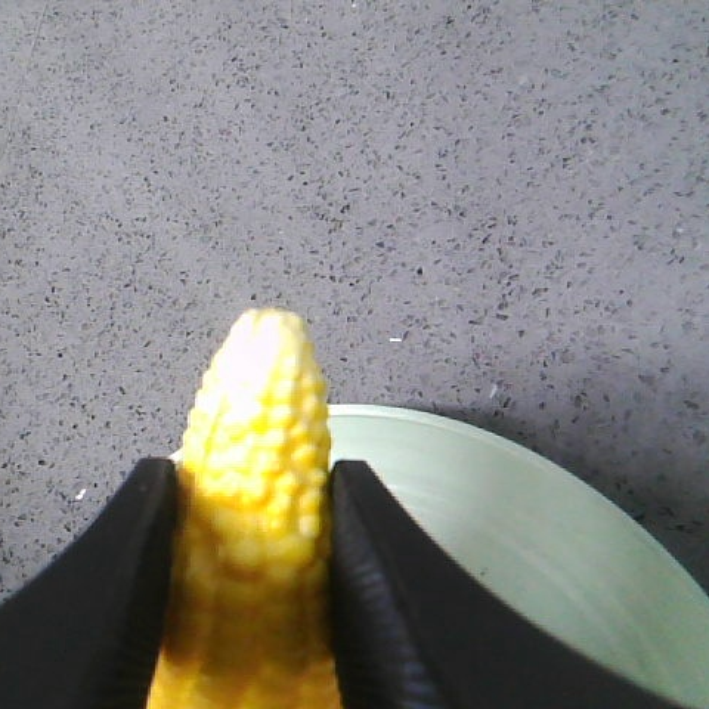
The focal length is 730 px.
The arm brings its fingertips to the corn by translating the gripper 0.1 cm left, 0.7 cm down and 1.9 cm back.
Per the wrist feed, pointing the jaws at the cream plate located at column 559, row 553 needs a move down.
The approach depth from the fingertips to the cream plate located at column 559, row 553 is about 5.0 cm.
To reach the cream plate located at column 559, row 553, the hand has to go right.
